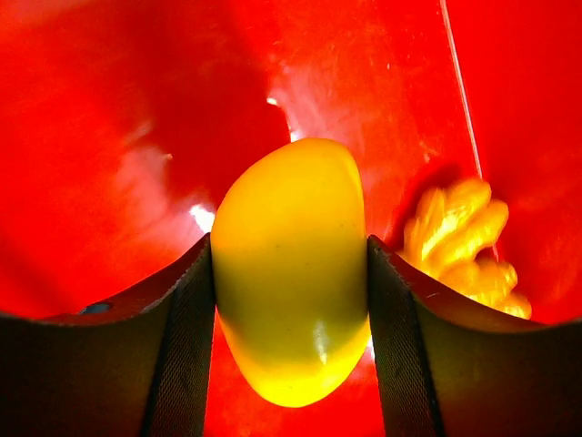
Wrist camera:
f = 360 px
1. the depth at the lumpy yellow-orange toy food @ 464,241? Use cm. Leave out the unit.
21.4
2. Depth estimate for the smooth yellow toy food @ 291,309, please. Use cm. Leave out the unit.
11.7
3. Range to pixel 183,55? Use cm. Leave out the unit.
14.9
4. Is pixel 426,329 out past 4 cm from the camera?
Yes
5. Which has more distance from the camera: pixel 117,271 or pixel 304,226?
pixel 117,271
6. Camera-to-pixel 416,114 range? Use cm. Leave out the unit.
19.1
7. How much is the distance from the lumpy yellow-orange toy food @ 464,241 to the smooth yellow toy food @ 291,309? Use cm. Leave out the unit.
14.3
